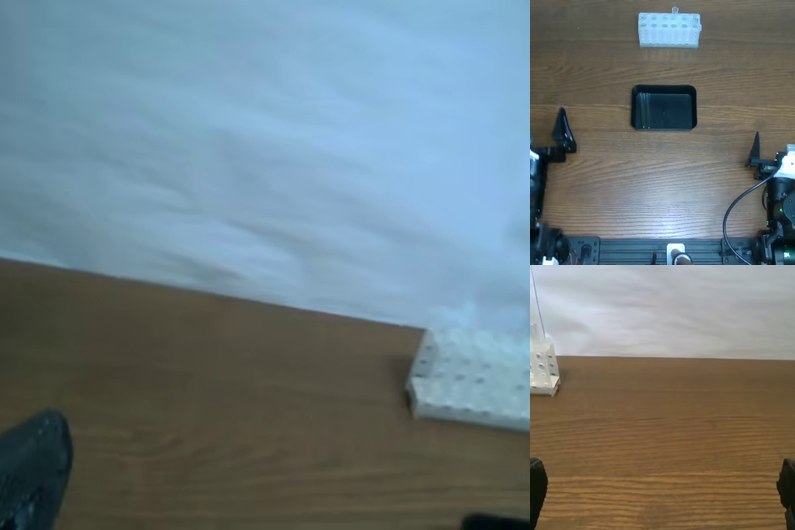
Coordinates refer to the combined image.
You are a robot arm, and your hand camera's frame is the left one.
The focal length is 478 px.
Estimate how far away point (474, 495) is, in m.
0.427
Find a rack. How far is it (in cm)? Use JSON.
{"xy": [504, 378], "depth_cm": 49.1}
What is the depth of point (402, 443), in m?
0.468
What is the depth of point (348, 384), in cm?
53.5
